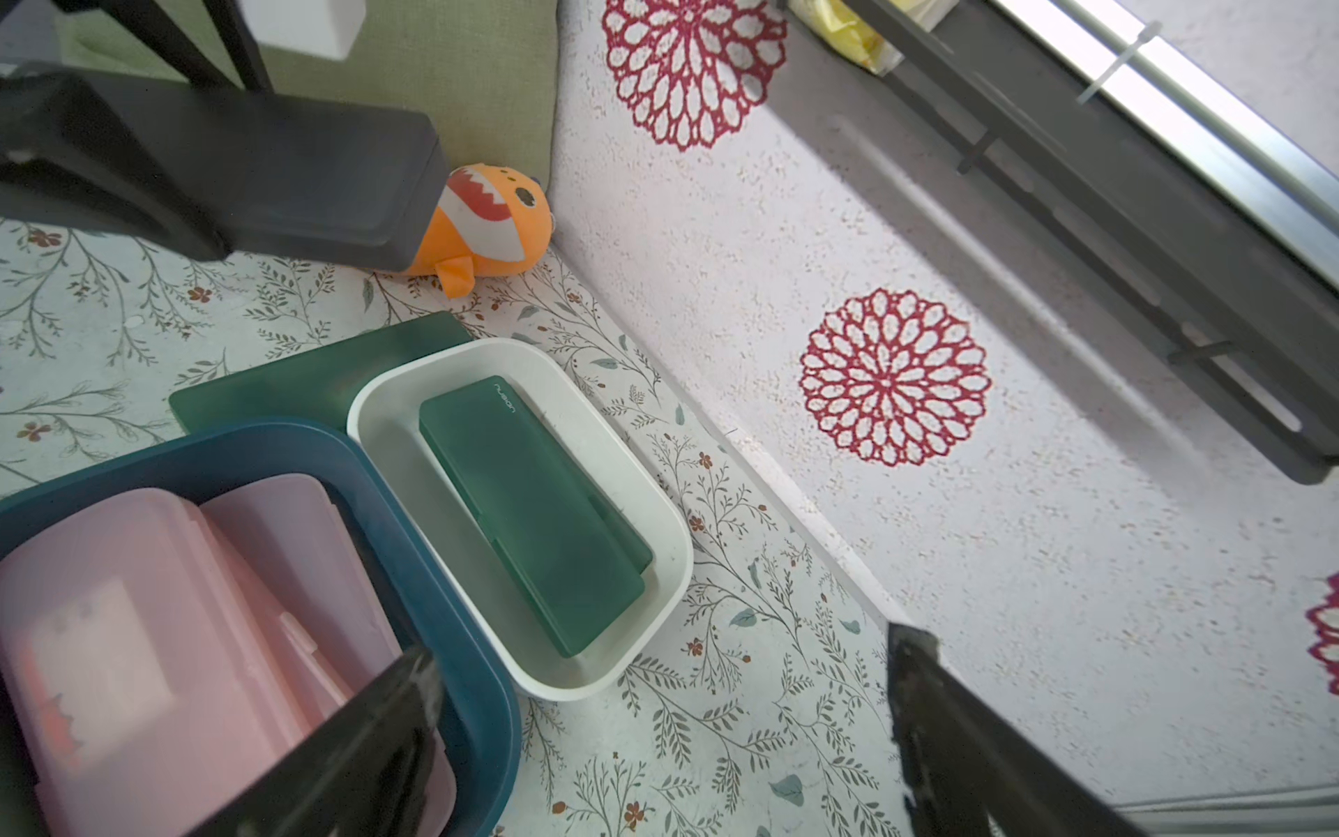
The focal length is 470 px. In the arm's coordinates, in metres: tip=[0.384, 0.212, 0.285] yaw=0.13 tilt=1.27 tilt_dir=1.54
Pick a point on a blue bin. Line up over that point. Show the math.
Blue bin: pixel (197, 466)
Where the gripper would land: (465, 805)
Offset right in the image: about -0.186 m
Offset up in the image: about 0.125 m
Image right, in the arm's axes = (cos(yaw), sin(yaw)) = (cos(0.13), sin(0.13)) = (0.992, 0.130)
Image up, in the arm's axes = (-sin(yaw), cos(yaw)) = (-0.130, 0.992)
Move = offset right * image right + offset up * image up = -0.186 * (0.992, 0.130) + 0.125 * (-0.130, 0.992) = (-0.201, 0.100) m
Goal = tip + move = (0.384, 0.212) + (-0.201, 0.100) = (0.183, 0.312) m
Distance to move = sqrt((-0.201)^2 + 0.100^2) = 0.225 m
Lined up to begin with (within 0.02 m)? 0.225 >= 0.02, so no
